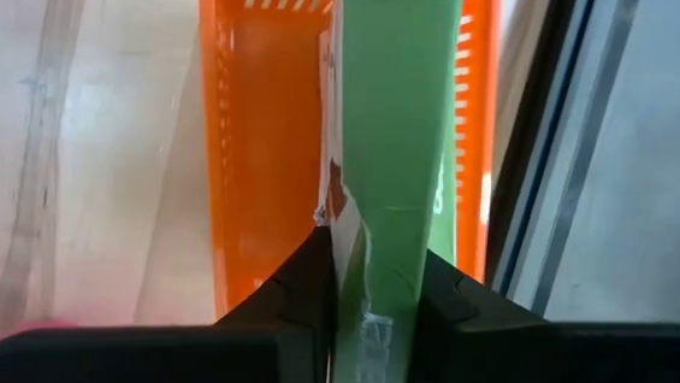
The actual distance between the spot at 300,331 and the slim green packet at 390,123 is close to 3 cm.
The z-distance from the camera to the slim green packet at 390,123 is 6 cm.
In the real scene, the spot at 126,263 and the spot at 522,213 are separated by 21 cm, point to point.
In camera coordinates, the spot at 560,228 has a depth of 27 cm.
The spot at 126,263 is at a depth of 18 cm.
